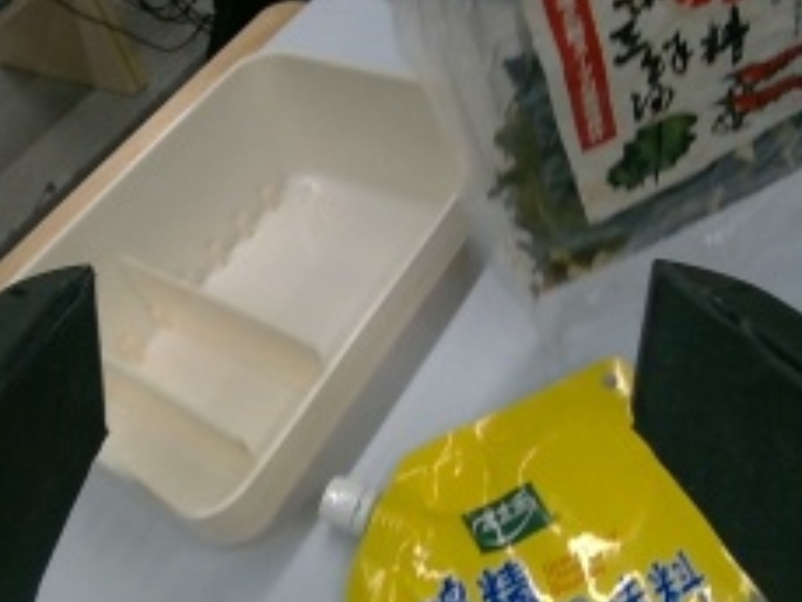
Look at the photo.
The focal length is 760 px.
Of the white tray and the yellow spouted pouch, the one nearer the lens is the yellow spouted pouch.
The true length of the white tray, not its pixel size, is 237mm.
The real width of the white tray is roughly 160mm.
Measured in 3D, the distance from the white tray at pixel (271,239) to the yellow spouted pouch at pixel (544,572) is 237mm.
